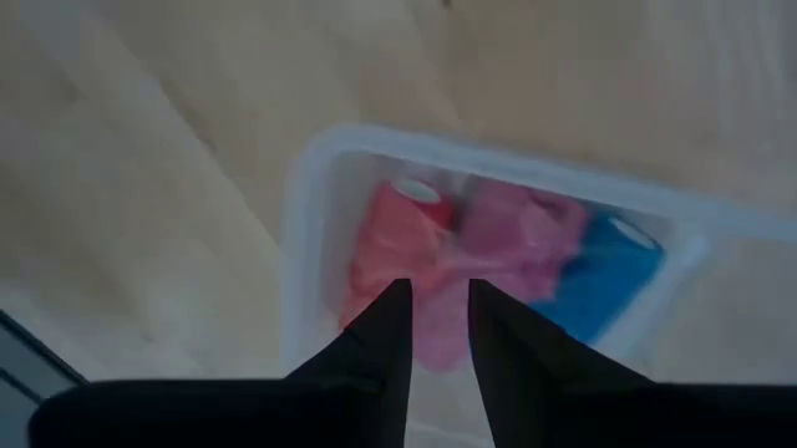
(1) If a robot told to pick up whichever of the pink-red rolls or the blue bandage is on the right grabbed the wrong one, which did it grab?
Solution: the pink-red rolls
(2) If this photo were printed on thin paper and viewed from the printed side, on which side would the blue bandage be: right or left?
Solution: right
